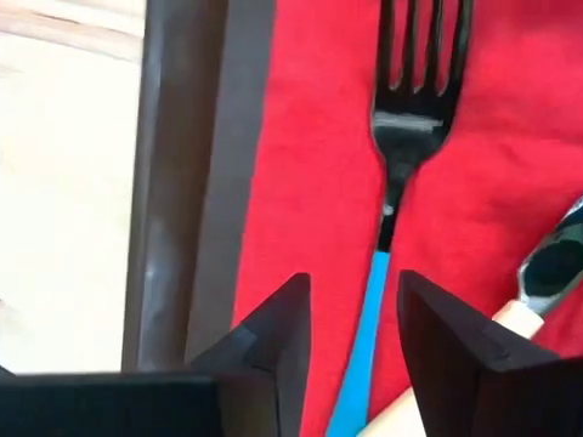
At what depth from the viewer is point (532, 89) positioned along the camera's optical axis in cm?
10.2

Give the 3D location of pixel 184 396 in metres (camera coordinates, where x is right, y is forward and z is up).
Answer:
(-0.009, 0.035, -0.016)

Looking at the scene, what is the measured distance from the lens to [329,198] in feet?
0.45

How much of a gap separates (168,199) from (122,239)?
0.173 feet

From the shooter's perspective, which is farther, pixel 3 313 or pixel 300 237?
pixel 3 313

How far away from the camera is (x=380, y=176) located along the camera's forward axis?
0.13 meters

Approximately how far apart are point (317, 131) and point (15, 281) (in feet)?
0.77

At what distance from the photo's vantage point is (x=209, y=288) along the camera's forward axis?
180mm

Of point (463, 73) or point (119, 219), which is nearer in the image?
point (463, 73)

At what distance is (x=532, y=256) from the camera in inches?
4.51

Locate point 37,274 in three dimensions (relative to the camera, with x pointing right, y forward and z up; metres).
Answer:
(-0.155, 0.249, -0.034)

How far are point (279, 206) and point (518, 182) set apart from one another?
7.8 cm

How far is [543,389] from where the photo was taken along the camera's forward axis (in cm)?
4.4

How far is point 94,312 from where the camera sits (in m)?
0.23

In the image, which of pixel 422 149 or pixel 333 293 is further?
pixel 333 293

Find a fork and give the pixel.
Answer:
(406, 109)

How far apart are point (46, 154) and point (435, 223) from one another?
0.21m

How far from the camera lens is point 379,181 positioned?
0.13m
